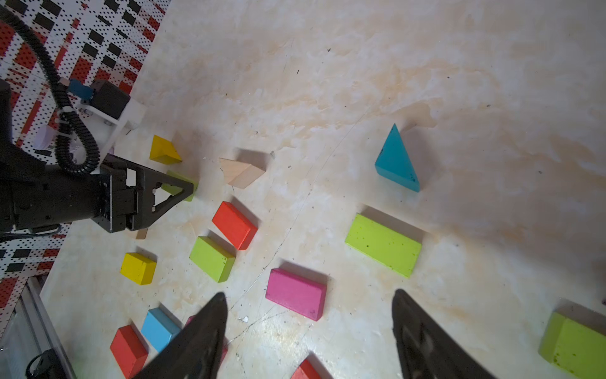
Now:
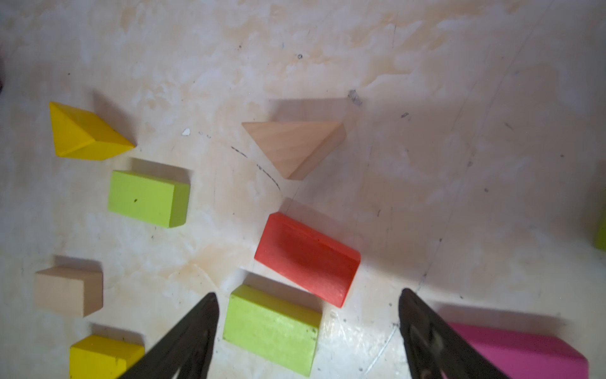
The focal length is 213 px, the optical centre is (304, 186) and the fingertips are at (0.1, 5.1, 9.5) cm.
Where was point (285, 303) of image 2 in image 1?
[220, 248]
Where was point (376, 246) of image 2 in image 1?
[265, 227]
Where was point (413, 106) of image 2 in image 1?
[293, 163]
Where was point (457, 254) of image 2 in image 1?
[295, 236]
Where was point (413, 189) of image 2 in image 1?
[285, 201]
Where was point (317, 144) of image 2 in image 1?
[240, 171]
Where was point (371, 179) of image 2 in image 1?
[270, 194]
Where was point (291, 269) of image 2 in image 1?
[225, 229]
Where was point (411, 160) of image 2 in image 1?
[287, 188]
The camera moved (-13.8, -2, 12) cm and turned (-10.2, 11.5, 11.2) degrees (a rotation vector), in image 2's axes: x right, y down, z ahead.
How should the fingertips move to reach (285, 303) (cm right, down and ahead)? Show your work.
Same point in image 1: (220, 248)
Lens distortion: small
Corrected for the turn = (220, 248) rotated by (10.2, -11.5, -11.2) degrees = (182, 233)
Parallax in x = 182 - 285 = -103 px
Pixels from centre = 182 - 304 = -122 px
Depth = (focal length · move right - pixels from centre · move ahead) / parallax = (213 · (-13.8) - (-122) · 12) / (-103) = (-2939.4 - (-1464)) / (-103) = -1475.4 / (-103) = 14.3 cm
Right of the camera ≈ -1.3 cm
Down from the camera ≈ 7.3 cm
From the fingertips = (right, down, depth) - fingertips = (-1.3, 7.3, 14.3) - (0.1, 5.1, 9.5) = (-1.4, 2.2, 4.8) cm
Is that point where the fingertips would close? no
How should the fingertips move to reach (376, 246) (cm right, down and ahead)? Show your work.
Same point in image 1: (265, 227)
Lens distortion: small
Corrected for the turn = (265, 227) rotated by (10.2, -11.5, -11.2) degrees = (226, 201)
Parallax in x = 226 - 376 = -150 px
Pixels from centre = 226 - 304 = -78 px
Depth = (focal length · move right - pixels from centre · move ahead) / parallax = (213 · (-13.8) - (-78) · 12) / (-150) = (-2939.4 - (-936)) / (-150) = -2003.4 / (-150) = 13.4 cm
Right of the camera ≈ 4.5 cm
Down from the camera ≈ 3.5 cm
From the fingertips = (right, down, depth) - fingertips = (4.5, 3.5, 13.4) - (0.1, 5.1, 9.5) = (4.4, -1.6, 3.9) cm
Is that point where the fingertips would close? no
